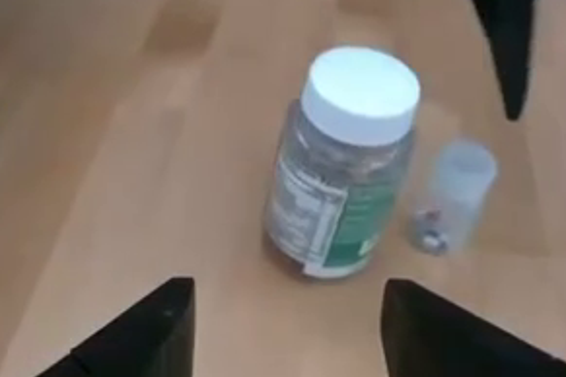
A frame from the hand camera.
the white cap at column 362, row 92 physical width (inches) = 1.8
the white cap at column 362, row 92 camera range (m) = 0.269
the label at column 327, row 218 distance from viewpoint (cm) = 29.9
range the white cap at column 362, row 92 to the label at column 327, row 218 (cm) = 6.3
